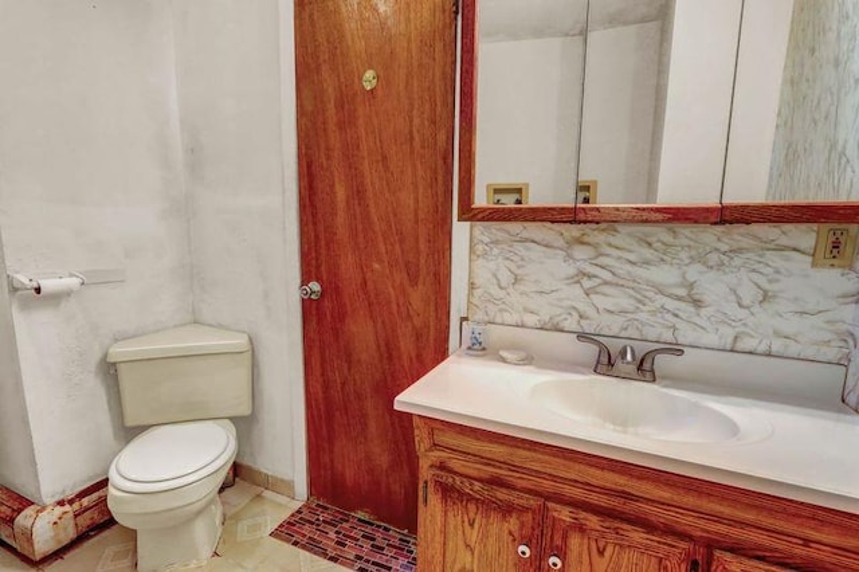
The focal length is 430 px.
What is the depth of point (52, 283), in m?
1.429
